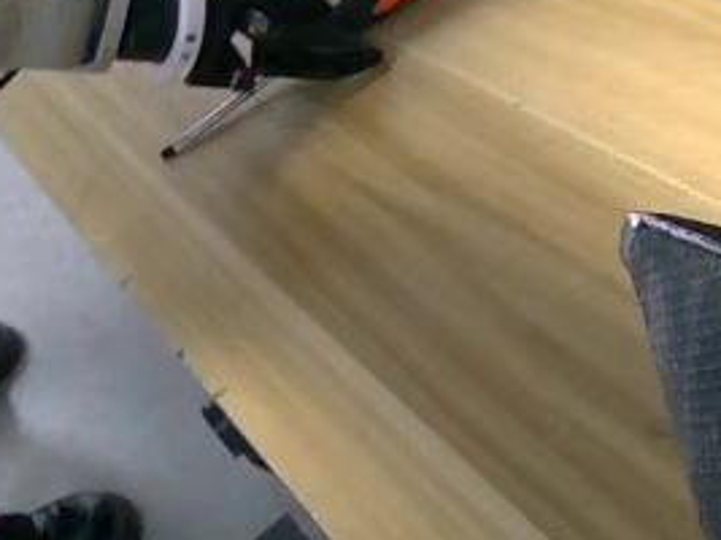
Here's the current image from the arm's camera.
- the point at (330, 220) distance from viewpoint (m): 0.499
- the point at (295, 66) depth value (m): 0.545
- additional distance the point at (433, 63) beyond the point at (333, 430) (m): 0.122
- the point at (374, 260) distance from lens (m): 0.473
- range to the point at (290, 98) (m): 0.569
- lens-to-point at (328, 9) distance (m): 0.562
